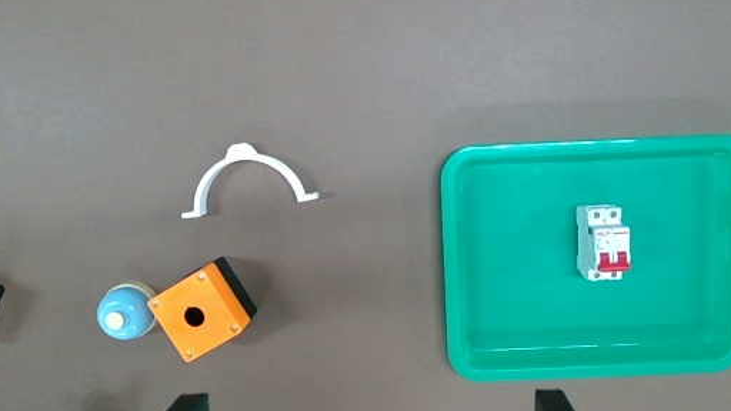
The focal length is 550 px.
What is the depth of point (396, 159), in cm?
60.9
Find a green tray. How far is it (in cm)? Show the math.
Position in the image: (527, 318)
Opposite edges: (595, 140), (605, 375)
Size in the image = √((605 - 595)² + (375 - 140)²) = 235 px
Physical size ≈ 26.2 cm
Distance from the camera = focal length × physical size / size in the image = 550 × 26.2 / 235 = 61.3 cm
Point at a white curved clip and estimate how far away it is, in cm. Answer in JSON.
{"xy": [242, 151], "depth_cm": 59.6}
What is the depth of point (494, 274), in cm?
62.7
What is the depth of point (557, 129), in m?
0.601
